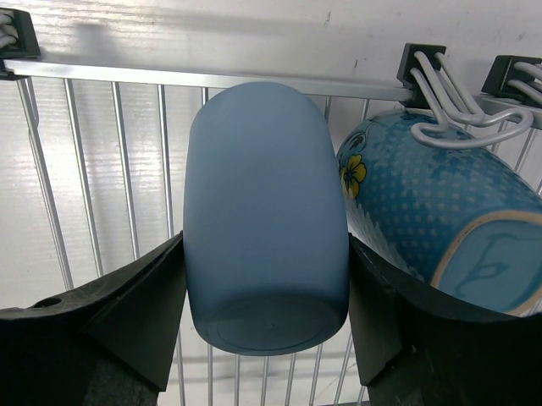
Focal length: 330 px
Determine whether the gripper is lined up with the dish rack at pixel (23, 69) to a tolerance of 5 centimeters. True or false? false
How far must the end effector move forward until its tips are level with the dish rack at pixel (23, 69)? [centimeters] around 5.8 centimeters
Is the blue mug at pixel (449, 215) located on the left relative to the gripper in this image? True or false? false
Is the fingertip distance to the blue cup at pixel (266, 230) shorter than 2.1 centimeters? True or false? false
